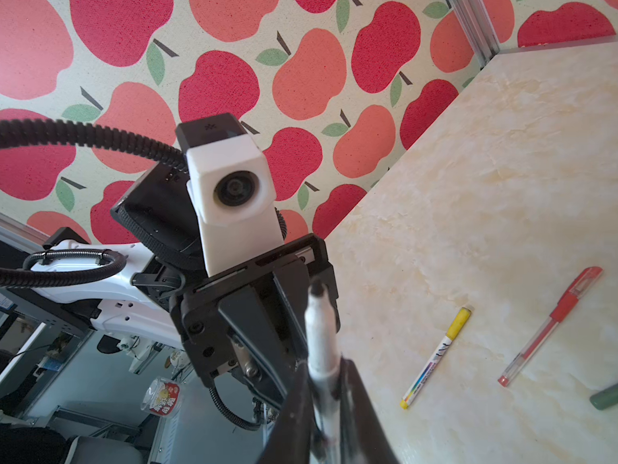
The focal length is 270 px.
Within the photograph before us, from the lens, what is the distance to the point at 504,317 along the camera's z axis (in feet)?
1.017

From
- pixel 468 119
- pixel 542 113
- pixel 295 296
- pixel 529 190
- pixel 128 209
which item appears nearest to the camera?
pixel 295 296

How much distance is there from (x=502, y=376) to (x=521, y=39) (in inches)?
25.76

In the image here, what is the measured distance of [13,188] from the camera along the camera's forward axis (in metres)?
0.584

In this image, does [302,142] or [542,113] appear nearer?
[542,113]

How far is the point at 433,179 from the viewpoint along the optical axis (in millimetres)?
528

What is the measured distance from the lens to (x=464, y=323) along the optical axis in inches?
13.24

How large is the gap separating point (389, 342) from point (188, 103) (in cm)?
57.7

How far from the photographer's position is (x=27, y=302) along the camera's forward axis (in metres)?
0.321

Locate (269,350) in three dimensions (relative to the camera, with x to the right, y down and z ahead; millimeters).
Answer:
(-16, 45, 114)

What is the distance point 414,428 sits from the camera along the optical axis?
1.047ft

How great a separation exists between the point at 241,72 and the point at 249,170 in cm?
56.0

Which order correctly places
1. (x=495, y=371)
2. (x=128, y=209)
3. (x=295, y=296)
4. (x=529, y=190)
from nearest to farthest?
(x=295, y=296)
(x=128, y=209)
(x=495, y=371)
(x=529, y=190)

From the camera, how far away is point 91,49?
0.508 metres

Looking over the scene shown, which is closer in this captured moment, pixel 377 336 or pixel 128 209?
pixel 128 209

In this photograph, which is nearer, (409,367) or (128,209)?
(128,209)

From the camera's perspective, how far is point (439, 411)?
1.017ft

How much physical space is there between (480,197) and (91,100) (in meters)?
0.738

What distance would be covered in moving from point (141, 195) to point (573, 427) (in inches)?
14.99

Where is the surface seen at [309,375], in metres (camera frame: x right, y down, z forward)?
(0.000, 0.044, 0.090)

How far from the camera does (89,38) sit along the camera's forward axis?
50.2 cm

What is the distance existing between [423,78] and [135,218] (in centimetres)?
70.9

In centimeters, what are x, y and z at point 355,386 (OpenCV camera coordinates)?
(1.4, 4.4, 8.3)
